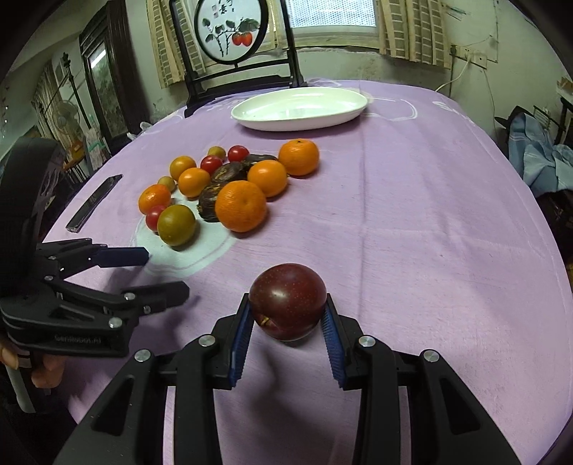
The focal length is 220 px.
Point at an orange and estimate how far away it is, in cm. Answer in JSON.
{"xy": [241, 202], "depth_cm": 17.1}
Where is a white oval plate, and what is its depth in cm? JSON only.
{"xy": [301, 108], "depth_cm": 39.0}
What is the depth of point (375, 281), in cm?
14.3
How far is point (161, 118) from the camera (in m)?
1.275
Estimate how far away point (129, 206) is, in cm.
26.5
